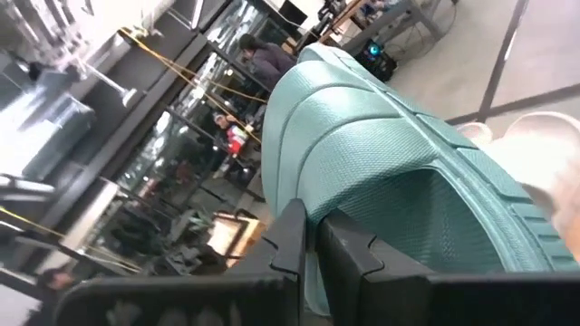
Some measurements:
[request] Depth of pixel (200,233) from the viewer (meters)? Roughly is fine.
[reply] ~2.24 m.
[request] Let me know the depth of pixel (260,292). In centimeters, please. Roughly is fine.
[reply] ~3 cm.
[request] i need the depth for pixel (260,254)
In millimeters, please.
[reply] ~65 mm.
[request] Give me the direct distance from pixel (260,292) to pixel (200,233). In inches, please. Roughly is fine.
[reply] ~93 in.
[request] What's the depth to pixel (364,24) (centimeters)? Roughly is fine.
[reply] ~343 cm.
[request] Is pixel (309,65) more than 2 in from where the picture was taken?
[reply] Yes.
